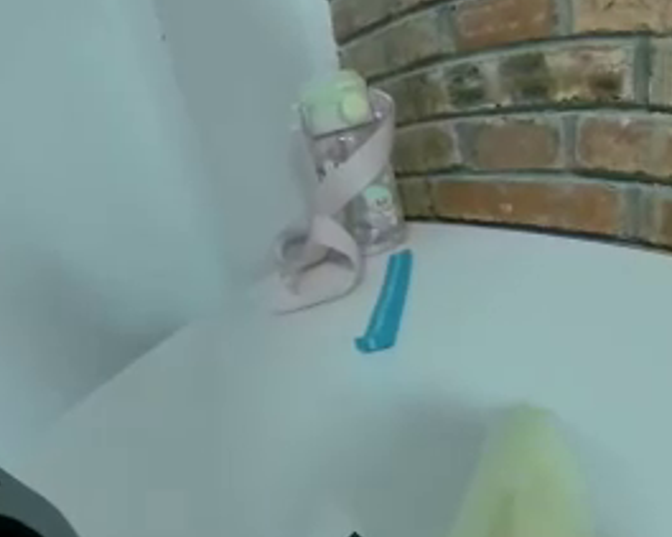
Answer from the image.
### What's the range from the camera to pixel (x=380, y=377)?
226 mm.

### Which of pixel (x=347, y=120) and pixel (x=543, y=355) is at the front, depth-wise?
Pixel (x=543, y=355).

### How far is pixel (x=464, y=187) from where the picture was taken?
426 mm.

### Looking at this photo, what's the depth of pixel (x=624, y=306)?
209 mm.

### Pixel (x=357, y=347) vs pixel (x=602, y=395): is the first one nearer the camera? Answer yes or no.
No.

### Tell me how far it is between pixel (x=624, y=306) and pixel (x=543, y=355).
80 mm.

